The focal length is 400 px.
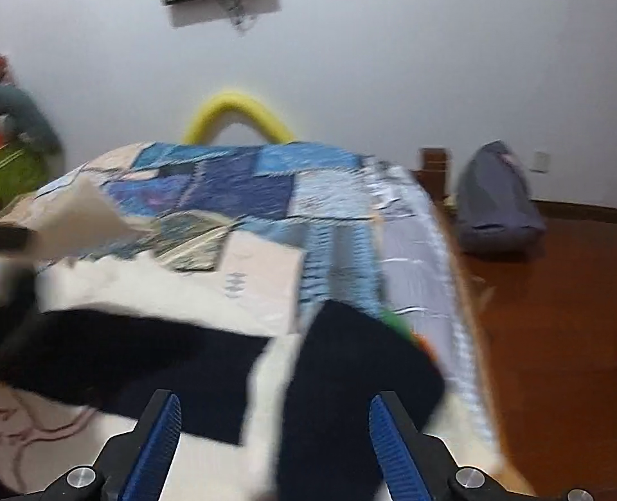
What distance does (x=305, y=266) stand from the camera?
0.40 m

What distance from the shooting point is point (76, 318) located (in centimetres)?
34.1

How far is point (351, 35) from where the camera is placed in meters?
1.31

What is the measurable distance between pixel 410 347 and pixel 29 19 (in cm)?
200.4

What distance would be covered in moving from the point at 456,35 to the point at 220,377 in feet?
4.85

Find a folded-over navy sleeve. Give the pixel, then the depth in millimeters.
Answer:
(349, 412), 194 millimeters

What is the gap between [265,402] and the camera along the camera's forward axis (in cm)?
26.2

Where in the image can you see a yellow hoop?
(234, 103)

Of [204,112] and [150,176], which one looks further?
[204,112]

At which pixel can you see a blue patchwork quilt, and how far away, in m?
[246, 187], 0.709 m

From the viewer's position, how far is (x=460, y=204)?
4.499 ft

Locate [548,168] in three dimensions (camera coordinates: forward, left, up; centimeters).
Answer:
(149.6, -105.6, 39.2)

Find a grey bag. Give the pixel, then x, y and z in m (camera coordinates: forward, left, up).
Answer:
(496, 205), at (1.256, -0.646, 0.169)

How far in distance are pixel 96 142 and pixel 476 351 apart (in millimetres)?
1745

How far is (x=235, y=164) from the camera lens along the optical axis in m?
0.77

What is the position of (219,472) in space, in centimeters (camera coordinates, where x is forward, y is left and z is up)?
(23.1, 5.8, -14.8)

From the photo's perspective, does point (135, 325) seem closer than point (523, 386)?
Yes

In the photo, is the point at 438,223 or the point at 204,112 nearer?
the point at 438,223

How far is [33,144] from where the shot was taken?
148.3 cm

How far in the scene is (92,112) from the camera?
4.970 ft

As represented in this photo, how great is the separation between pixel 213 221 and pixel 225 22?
1167 mm

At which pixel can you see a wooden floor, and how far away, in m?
[574,315], 1.094 m
